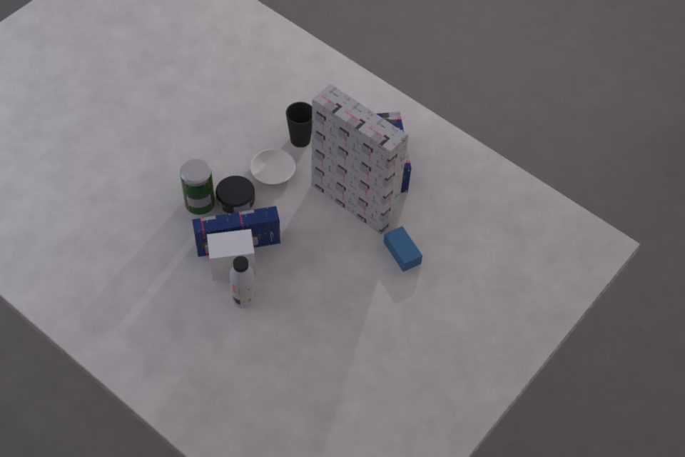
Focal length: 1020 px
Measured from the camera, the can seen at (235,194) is 2.21 metres away.
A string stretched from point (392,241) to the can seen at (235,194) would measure 0.36 metres.
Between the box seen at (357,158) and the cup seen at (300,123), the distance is 0.24 metres.
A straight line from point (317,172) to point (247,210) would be 0.18 metres long.
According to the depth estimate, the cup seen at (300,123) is 2.25 metres from the camera.
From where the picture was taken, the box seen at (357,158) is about 2.07 metres away.
